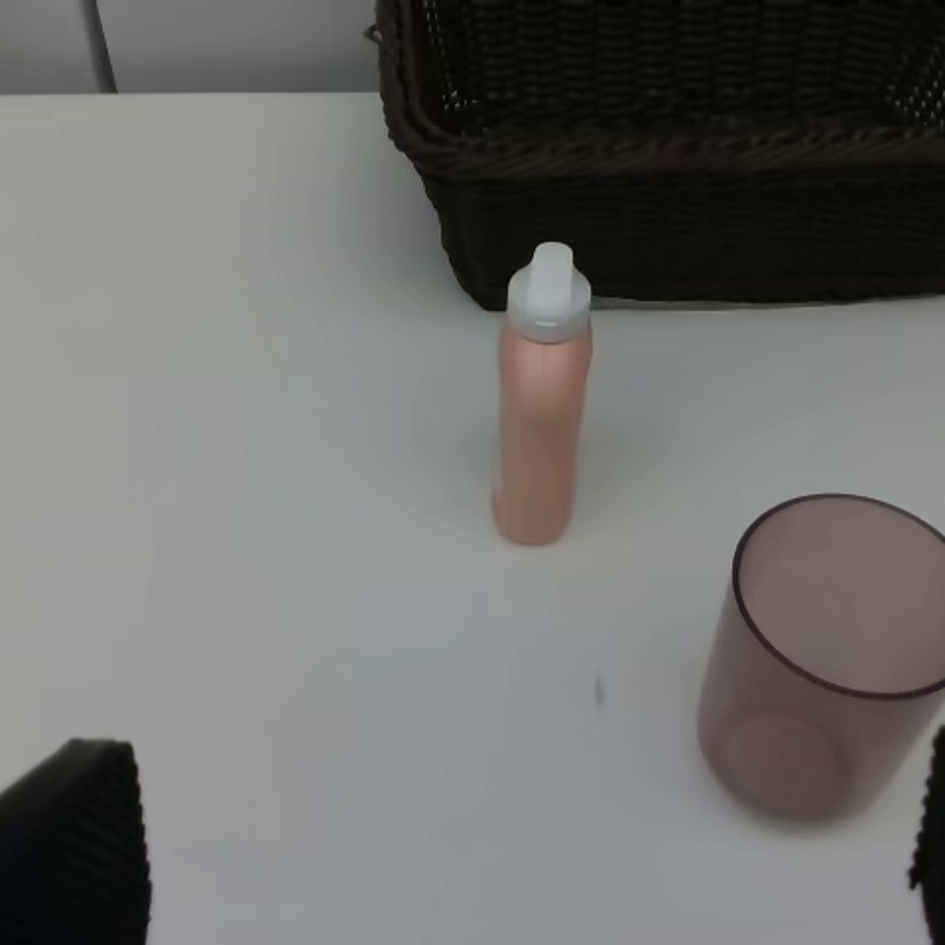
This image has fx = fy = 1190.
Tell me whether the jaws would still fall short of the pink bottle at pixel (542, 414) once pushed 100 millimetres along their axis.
yep
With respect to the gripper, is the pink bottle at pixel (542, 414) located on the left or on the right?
I'd say right.
